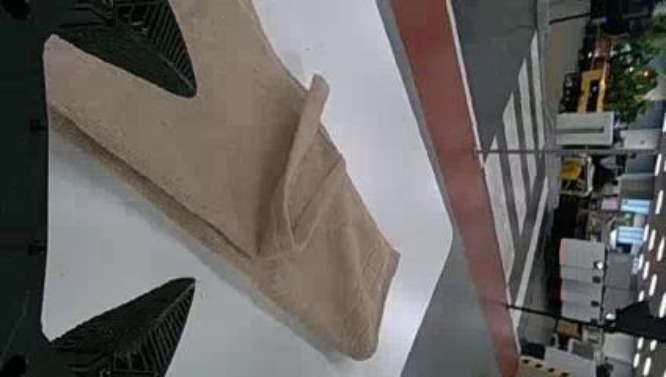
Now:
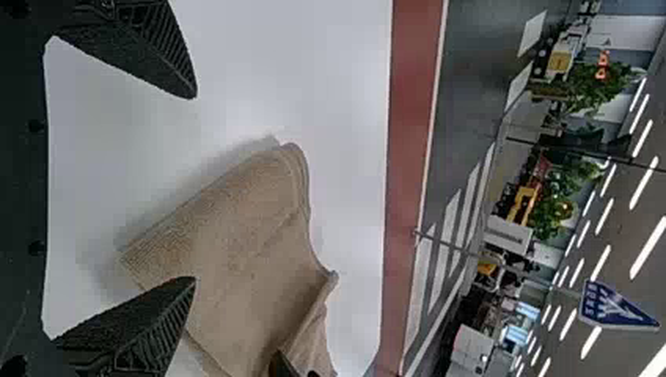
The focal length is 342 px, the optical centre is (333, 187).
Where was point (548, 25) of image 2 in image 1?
out of view
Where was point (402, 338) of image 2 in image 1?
[500, 268]
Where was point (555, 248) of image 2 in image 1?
[648, 130]
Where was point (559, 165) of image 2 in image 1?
[626, 34]
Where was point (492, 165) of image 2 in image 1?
[541, 57]
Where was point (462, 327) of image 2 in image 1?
[564, 241]
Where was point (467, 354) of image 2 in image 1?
[578, 266]
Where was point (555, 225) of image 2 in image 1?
[640, 99]
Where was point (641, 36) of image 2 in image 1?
out of view
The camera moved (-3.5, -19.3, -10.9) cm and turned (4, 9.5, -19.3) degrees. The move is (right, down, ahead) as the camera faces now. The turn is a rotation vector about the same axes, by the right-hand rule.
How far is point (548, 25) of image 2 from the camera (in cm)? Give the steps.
Match in image 1: out of view, so can't triangulate
Depth: about 688.7 cm
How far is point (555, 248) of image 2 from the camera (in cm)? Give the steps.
Match in image 1: (648, 130)
Lens distortion: small
Without the rotation = (648, 130) rotated by (-4, -9.5, 19.3) degrees = (555, 245)
Parallax in y = 245 - 248 = -3 px, too small to triangulate
Depth: about 951.4 cm
